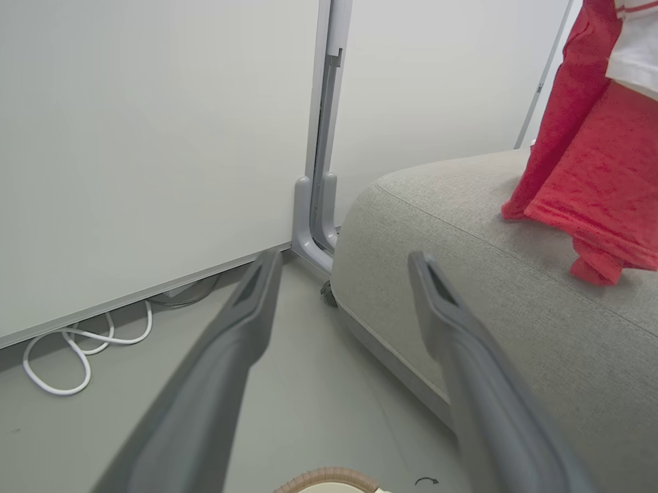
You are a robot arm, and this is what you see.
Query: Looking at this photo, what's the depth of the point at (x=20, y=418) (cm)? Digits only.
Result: 49.8
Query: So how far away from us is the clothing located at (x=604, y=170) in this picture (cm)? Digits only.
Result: 28.0
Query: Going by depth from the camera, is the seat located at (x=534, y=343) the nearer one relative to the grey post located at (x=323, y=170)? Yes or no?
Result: yes
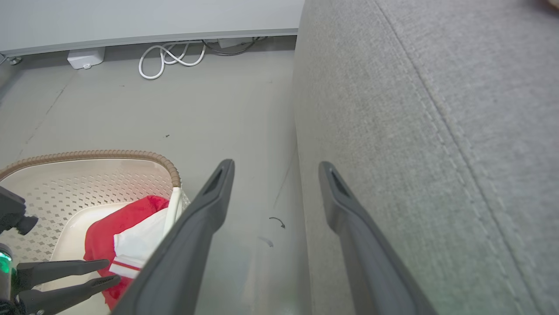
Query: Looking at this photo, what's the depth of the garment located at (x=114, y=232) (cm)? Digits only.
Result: 33.0
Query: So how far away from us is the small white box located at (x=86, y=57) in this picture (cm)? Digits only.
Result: 62.4
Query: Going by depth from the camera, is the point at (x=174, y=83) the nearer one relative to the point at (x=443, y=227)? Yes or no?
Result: no
